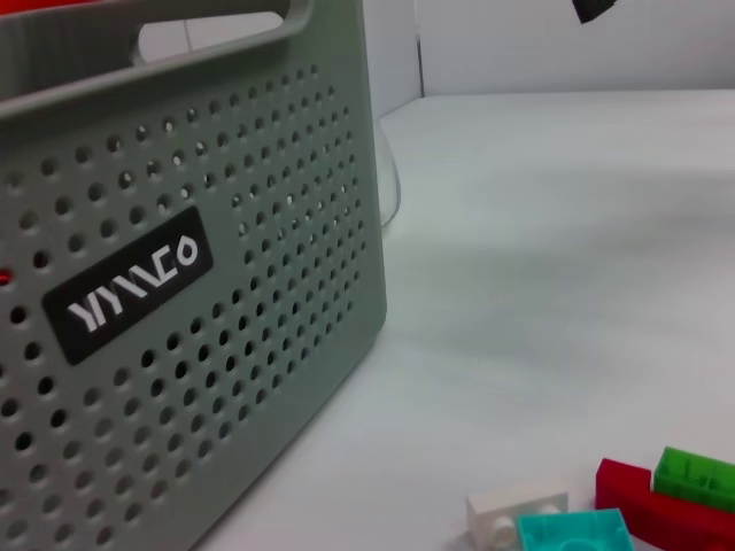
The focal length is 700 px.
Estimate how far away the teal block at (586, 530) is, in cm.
20.7
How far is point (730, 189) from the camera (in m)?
0.480
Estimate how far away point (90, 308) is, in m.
0.187
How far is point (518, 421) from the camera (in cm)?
28.8
